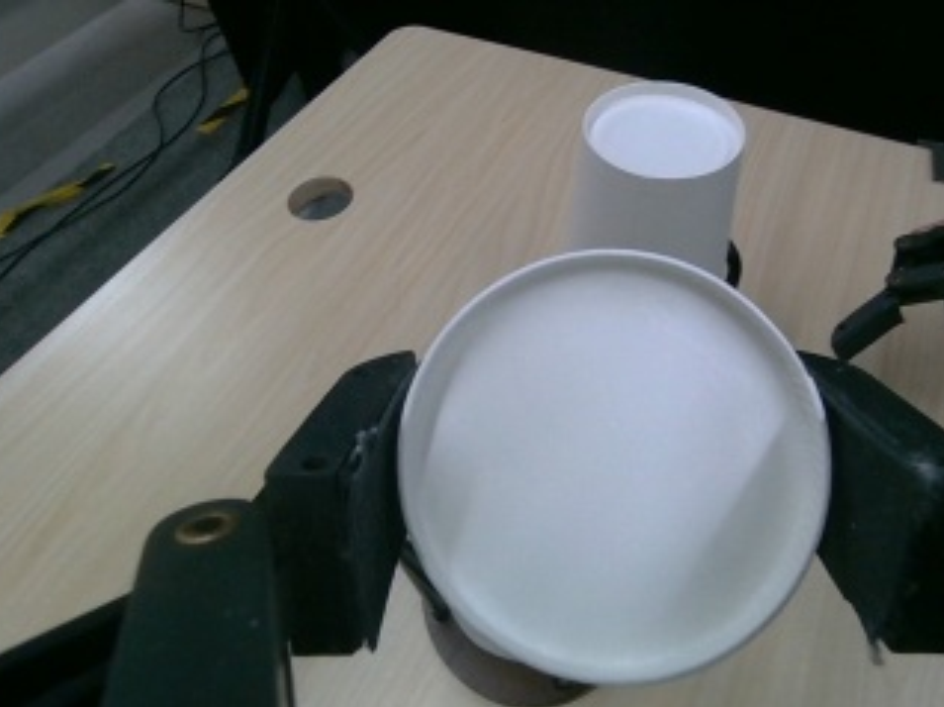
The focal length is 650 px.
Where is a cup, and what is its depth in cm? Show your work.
Position in the image: (660, 129)
Edge pixels: (579, 161), (735, 186)
Span in pixels = √((735 - 579)² + (186 - 161)²) = 158 px
Actual span ≈ 5.2 cm
Distance = focal length · actual span / span in pixels = 650 · 5.2 / 158 = 21.4 cm
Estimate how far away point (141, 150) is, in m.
1.535
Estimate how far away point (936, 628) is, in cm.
7.4
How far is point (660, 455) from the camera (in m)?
0.085
